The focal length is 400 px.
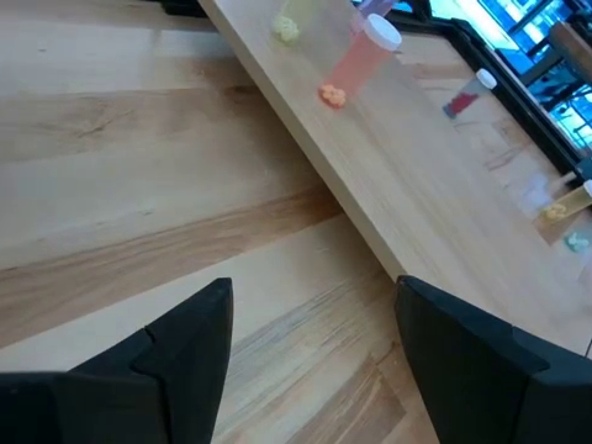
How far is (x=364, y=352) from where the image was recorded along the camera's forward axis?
0.252 metres

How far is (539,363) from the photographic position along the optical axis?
6.2 cm

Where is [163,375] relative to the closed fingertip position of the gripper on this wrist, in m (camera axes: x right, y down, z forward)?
(-0.025, 0.003, -0.051)

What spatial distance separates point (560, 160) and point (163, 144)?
2.059 feet

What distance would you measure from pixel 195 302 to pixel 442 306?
2.08 inches

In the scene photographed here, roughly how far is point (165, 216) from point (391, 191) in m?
0.150

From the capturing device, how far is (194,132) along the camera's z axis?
0.896 feet

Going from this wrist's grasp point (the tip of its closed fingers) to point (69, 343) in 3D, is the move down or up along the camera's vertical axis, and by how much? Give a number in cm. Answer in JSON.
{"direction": "down", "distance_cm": 3.3}

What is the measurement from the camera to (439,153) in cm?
34.5

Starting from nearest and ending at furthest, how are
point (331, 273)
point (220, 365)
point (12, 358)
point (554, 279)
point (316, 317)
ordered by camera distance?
point (220, 365) → point (12, 358) → point (316, 317) → point (331, 273) → point (554, 279)

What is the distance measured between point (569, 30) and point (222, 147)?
1.963 m

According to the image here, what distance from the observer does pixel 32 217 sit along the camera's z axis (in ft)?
0.614

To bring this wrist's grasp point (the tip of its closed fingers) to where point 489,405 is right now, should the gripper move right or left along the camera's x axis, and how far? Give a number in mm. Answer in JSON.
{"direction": "right", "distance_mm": 27}

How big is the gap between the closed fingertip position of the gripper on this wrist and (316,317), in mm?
143

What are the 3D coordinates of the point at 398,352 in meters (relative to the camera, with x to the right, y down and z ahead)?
(0.068, 0.086, 0.267)

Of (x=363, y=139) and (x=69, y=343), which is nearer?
(x=69, y=343)

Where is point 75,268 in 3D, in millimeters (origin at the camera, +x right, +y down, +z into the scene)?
(-106, 22, 186)

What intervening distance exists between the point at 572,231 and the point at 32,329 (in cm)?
60.5

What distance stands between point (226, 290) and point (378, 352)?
0.189 m

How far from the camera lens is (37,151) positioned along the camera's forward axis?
0.674 feet

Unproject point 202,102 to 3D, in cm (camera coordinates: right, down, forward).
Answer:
(-6.9, -8.8, 29.2)

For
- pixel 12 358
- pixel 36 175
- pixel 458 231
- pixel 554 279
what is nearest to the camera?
pixel 12 358

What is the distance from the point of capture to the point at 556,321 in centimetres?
30.2

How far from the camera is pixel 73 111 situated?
230 mm

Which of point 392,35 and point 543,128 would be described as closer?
point 392,35

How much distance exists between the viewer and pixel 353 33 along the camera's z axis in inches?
15.00

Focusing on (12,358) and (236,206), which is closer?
(12,358)
